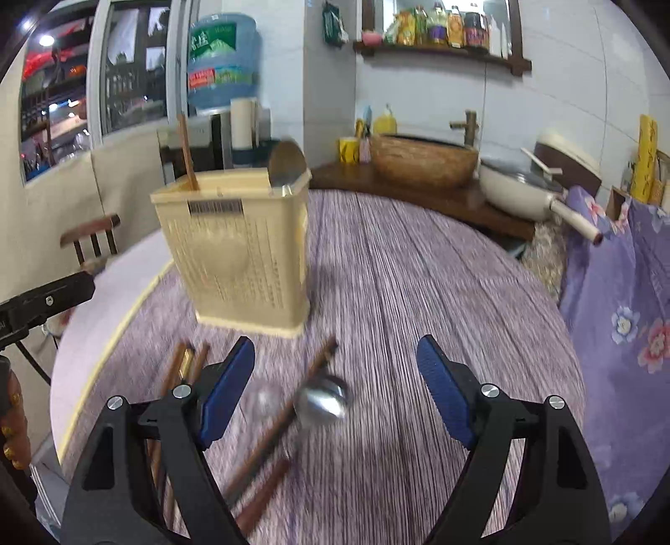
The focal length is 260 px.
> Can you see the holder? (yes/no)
yes
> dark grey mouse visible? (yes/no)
no
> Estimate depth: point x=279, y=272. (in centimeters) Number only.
21.4
